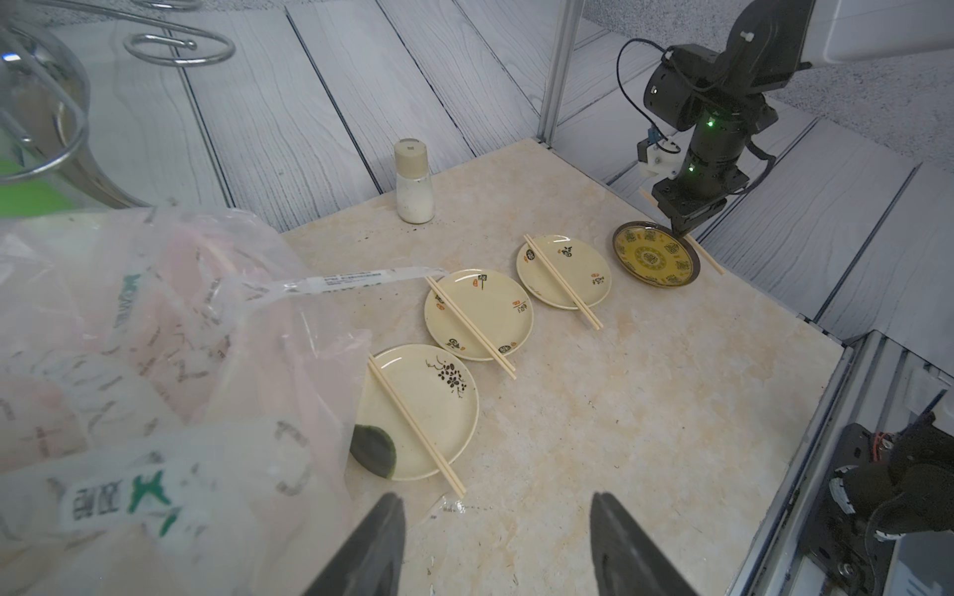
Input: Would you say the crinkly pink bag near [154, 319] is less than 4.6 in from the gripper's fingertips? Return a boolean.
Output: false
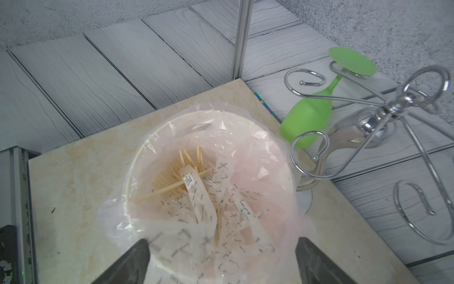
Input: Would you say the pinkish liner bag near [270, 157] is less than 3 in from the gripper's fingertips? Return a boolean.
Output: false
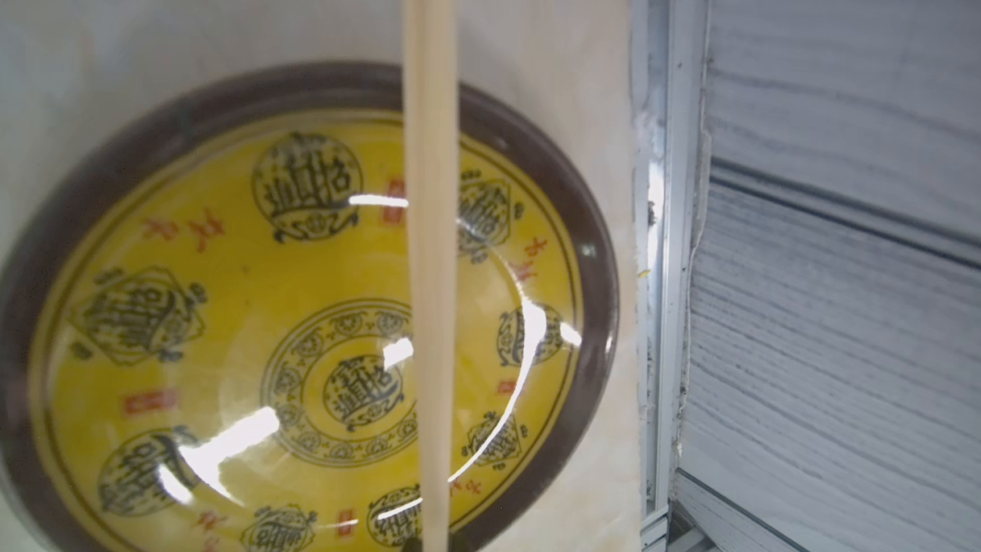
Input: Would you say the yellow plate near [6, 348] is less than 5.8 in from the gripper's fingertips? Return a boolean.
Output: true
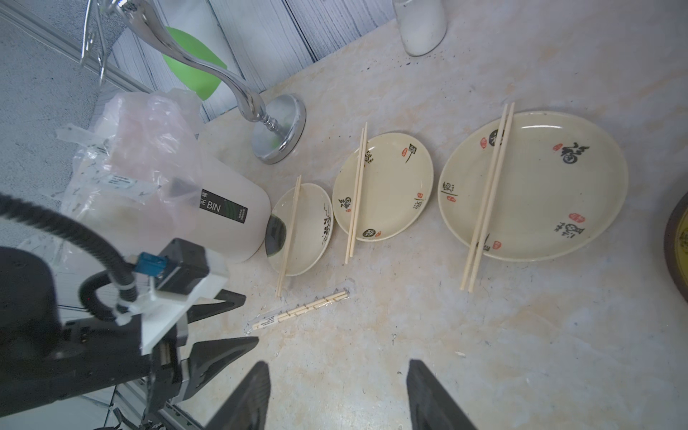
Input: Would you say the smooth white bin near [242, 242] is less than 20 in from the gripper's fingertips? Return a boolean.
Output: true
